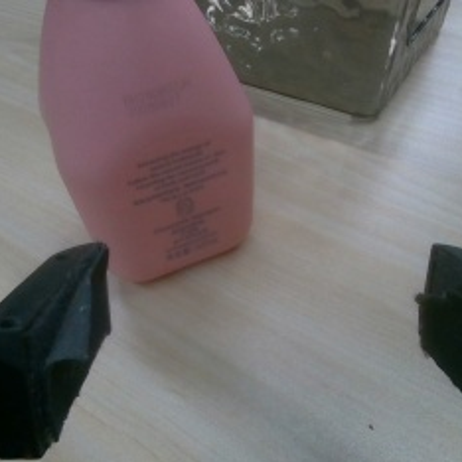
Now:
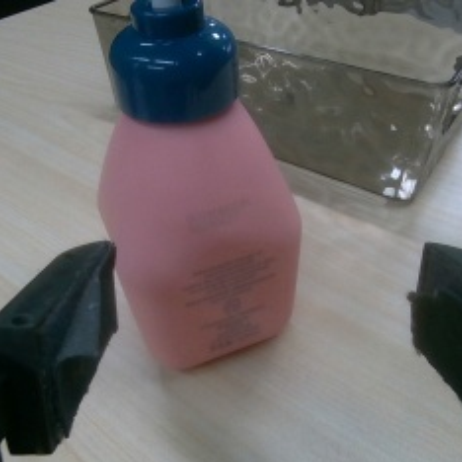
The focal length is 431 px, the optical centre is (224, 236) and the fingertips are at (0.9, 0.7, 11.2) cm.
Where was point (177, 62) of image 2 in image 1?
out of view
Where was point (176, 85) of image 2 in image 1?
out of view
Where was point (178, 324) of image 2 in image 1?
[129, 227]
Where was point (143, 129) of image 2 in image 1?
[74, 2]
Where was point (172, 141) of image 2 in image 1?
[104, 12]
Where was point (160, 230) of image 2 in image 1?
[98, 114]
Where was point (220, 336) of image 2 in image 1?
[176, 243]
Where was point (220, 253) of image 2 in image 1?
[164, 142]
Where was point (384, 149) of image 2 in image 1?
[345, 65]
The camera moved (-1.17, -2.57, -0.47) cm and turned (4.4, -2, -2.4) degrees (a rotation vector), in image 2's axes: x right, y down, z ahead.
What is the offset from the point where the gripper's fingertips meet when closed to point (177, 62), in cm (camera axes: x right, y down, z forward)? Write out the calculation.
In image 1: out of view, so can't triangulate
Estimated depth: about 11.6 cm
Right of the camera = (x - centre x) * depth / focal length = (177 - 224) * 11.6 / 431 = -1.3 cm
Down from the camera = (y - centre y) * depth / focal length = (62 - 236) * 11.6 / 431 = -4.7 cm
From the fingertips = (right, down, depth) - fingertips = (-1.3, -4.7, 11.6) - (0.9, 0.7, 11.2) = (-2.2, -5.4, 0.4) cm
Between the fingers? no
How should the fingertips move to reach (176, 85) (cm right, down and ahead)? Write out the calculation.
In image 1: out of view, so can't triangulate
Estimated depth: about 11.8 cm
Right of the camera = (x - centre x) * depth / focal length = (176 - 224) * 11.8 / 431 = -1.3 cm
Down from the camera = (y - centre y) * depth / focal length = (85 - 236) * 11.8 / 431 = -4.1 cm
From the fingertips = (right, down, depth) - fingertips = (-1.3, -4.1, 11.8) - (0.9, 0.7, 11.2) = (-2.2, -4.8, 0.6) cm
Between the fingers? no
